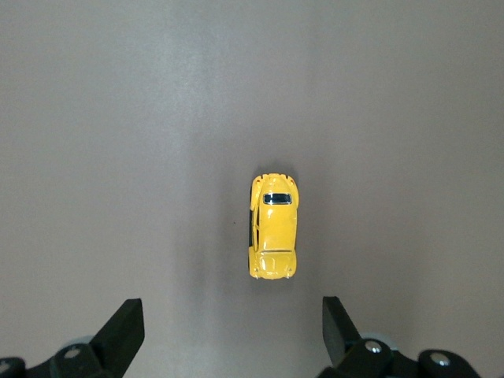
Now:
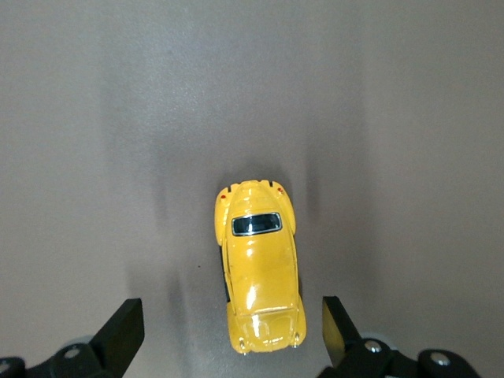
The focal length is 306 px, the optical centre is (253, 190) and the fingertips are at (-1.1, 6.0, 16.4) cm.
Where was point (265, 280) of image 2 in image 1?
[277, 232]
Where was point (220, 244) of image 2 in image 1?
[252, 209]
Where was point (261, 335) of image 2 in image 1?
[268, 268]
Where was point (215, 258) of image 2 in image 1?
[246, 218]
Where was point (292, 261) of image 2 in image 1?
[294, 223]
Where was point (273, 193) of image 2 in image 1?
[288, 182]
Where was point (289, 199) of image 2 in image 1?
[296, 187]
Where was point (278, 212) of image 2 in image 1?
[290, 193]
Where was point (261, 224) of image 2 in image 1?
[279, 199]
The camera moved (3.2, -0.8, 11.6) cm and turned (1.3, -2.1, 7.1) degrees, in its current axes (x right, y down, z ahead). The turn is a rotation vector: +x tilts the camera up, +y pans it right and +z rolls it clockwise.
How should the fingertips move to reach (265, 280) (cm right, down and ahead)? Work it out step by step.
In image 1: (277, 232)
Lens distortion: small
Without the rotation = (277, 232) rotated by (-1.3, 2.1, -7.1) degrees = (294, 235)
Disparity in y = 235 − 280 = -45 px
Pixels from centre = 235 − 190 = 45 px
Depth = (focal length × move down − pixels from centre × move ahead) / disparity = (306 × (-0.8) − 45 × 11.6) / (-45) = (-244.8 − 522) / (-45) = -766.8 / (-45) = 17.0 cm
Right of the camera = (x − centre x) × depth / focal length = (265 − 253) × 17.0 / 306 = 0.7 cm
Down from the camera = (y − centre y) × depth / focal length = (280 − 190) × 17.0 / 306 = 5.0 cm
Offset = (right, down, depth) − fingertips = (0.7, 5.0, 17.0) − (-1.1, 6.0, 16.4) = (1.8, -1.0, 0.6) cm
Between the fingers? maybe
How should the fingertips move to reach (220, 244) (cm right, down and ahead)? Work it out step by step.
In image 1: (252, 209)
Lens distortion: small
Without the rotation = (252, 209) rotated by (-1.3, 2.1, -7.1) degrees = (266, 215)
Disparity in x = 266 − 220 = 46 px
Pixels from centre = 266 − 253 = 13 px
Depth = (focal length × move right − pixels from centre × move ahead) / disparity = (306 × 3.2 − 13 × 11.6) / 46 = (979.2 − 150.8) / 46 = 828.4 / 46 = 18.0 cm
Right of the camera = (x − centre x) × depth / focal length = (220 − 253) × 18.0 / 306 = -1.9 cm
Down from the camera = (y − centre y) × depth / focal length = (244 − 190) × 18.0 / 306 = 3.2 cm
Offset = (right, down, depth) − fingertips = (-1.9, 3.2, 18.0) − (-1.1, 6.0, 16.4) = (-0.8, -2.8, 1.6) cm
Between the fingers? no
